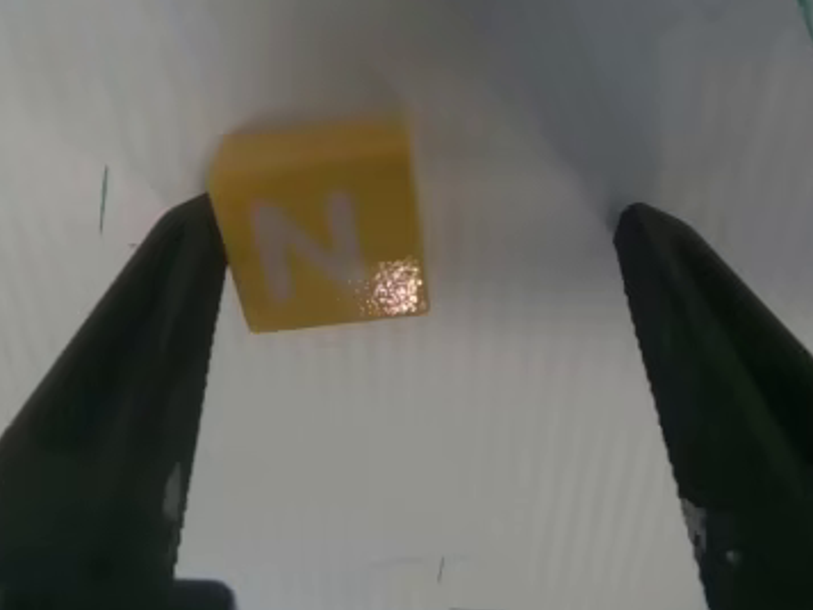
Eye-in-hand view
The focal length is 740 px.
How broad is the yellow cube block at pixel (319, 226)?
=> I'd estimate 1.1 in.
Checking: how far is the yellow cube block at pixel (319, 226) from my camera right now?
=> About 4.3 in from the camera.
